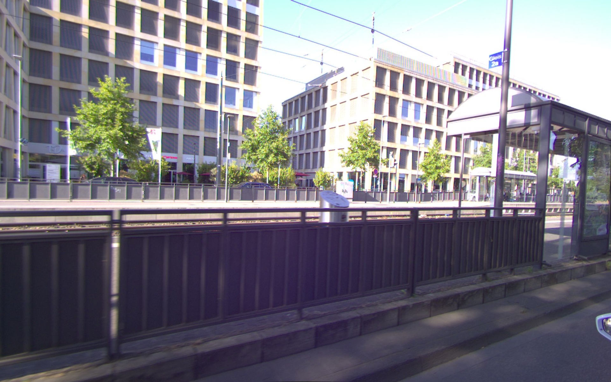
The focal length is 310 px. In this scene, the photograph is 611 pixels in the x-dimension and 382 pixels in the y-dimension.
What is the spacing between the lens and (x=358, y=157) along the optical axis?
35.4 metres

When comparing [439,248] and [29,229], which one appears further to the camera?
[29,229]

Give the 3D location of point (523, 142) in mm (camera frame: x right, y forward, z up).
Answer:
(5478, 7965, 1237)

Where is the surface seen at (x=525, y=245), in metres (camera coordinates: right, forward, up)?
(3.33, 4.79, -0.77)

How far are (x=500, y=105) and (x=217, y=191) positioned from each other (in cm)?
1493

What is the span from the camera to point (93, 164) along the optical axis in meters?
29.5

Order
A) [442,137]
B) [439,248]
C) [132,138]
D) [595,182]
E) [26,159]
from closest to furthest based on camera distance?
[439,248] < [595,182] < [132,138] < [26,159] < [442,137]

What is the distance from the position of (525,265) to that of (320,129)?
5360cm

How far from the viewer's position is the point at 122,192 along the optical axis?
15.0 metres

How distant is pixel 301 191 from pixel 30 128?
115ft

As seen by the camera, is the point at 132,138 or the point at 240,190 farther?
the point at 132,138

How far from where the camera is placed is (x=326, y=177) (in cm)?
4593

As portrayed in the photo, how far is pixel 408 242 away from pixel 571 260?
4063 millimetres

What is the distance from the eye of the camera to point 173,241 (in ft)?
17.3

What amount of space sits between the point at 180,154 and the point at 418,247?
145ft

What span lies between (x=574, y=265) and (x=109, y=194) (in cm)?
1682

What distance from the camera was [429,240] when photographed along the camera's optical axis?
3.70 meters

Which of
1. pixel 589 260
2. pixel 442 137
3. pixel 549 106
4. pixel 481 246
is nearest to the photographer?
pixel 481 246

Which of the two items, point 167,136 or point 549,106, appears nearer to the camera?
point 549,106

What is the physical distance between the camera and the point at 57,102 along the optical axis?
3624cm

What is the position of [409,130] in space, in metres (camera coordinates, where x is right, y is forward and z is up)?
(16.26, 50.11, 9.71)

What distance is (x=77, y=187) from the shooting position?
14155 millimetres

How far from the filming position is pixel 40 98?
3551 cm
